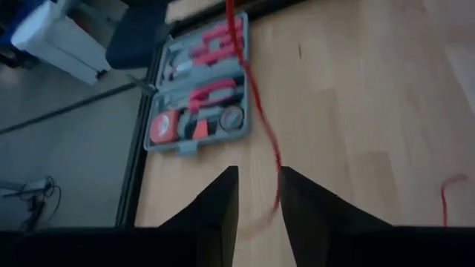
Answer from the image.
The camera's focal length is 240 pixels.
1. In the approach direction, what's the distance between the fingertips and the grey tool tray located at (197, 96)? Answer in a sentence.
The fingertips would draw level with the grey tool tray located at (197, 96) after a forward move of 0.325 meters.
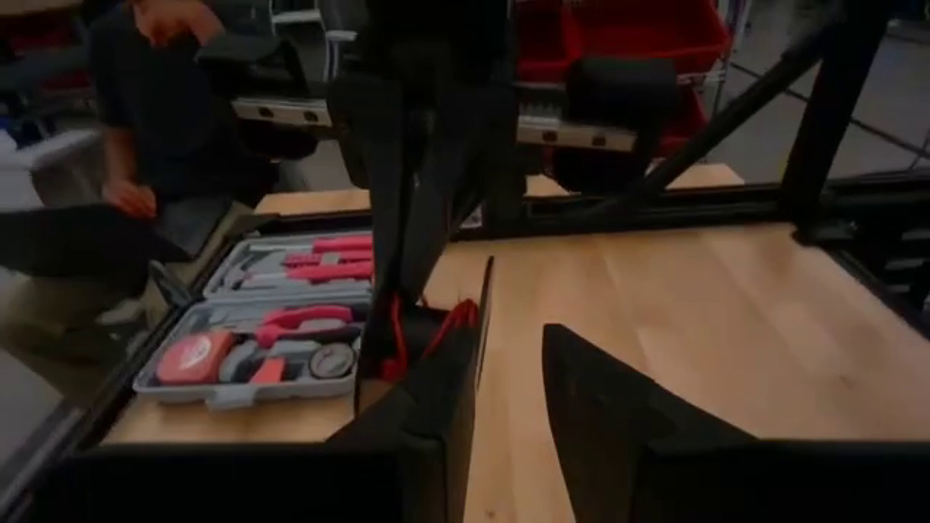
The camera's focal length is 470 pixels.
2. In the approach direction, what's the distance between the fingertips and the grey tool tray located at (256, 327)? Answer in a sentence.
The fingertips would draw level with the grey tool tray located at (256, 327) after a forward move of 0.328 meters.
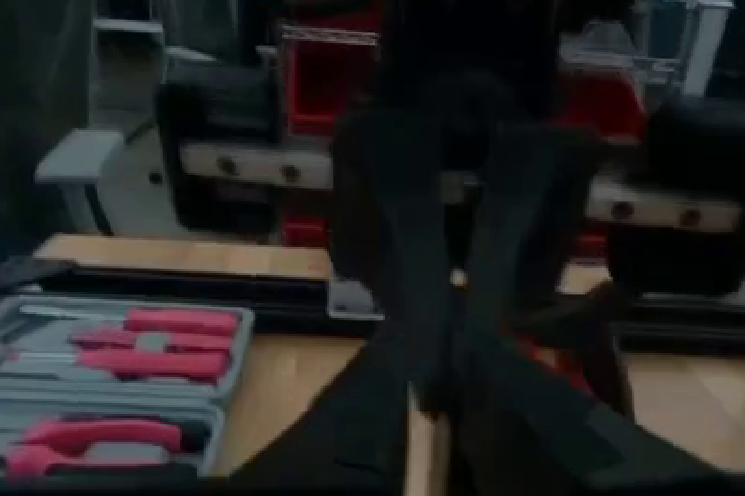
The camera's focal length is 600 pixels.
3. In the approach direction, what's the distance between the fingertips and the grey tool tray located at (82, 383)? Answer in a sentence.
The fingertips would draw level with the grey tool tray located at (82, 383) after a forward move of 0.254 meters.
